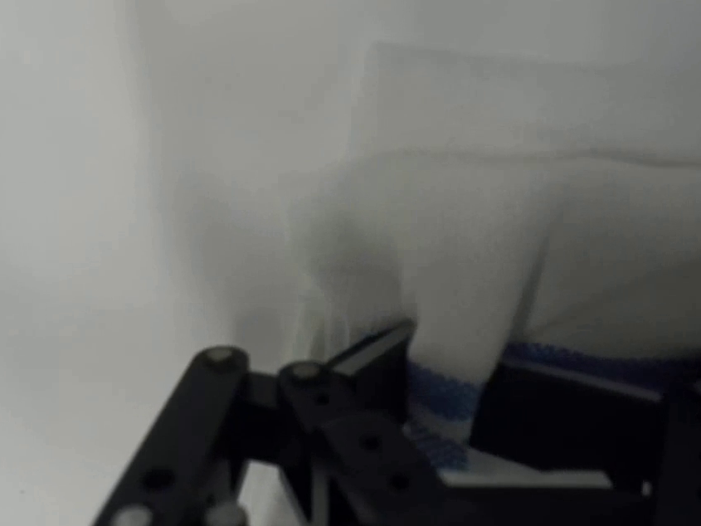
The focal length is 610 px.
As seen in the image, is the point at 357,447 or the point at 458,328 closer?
the point at 357,447

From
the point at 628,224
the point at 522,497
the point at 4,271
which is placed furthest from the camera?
the point at 4,271

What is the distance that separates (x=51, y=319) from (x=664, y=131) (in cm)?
16.9

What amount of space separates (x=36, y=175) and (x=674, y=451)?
0.514ft

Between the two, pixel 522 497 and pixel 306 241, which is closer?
pixel 522 497

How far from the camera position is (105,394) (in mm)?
188

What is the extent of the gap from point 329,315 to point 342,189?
0.116 feet

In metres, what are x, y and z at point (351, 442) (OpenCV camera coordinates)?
(0.000, 0.029, 0.098)

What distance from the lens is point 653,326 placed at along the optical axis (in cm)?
14.3

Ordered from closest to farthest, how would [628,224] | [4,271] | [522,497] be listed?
[522,497] → [628,224] → [4,271]

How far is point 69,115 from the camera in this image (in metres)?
0.151

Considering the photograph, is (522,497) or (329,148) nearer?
(522,497)

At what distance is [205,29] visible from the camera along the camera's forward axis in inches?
5.62

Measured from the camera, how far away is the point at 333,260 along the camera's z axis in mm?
157

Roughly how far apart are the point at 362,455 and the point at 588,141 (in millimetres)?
87

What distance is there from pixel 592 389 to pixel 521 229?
1.43 inches

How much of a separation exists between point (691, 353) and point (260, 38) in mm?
123

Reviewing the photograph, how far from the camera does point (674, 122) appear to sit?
14.0 cm

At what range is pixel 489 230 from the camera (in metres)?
0.137

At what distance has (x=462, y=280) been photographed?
139 mm

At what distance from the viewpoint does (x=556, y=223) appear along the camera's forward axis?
5.39 inches

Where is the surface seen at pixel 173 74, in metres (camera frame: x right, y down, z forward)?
(-0.043, -0.046, 0.147)

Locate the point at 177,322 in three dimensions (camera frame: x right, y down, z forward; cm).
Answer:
(-5.1, 1.8, 17.6)
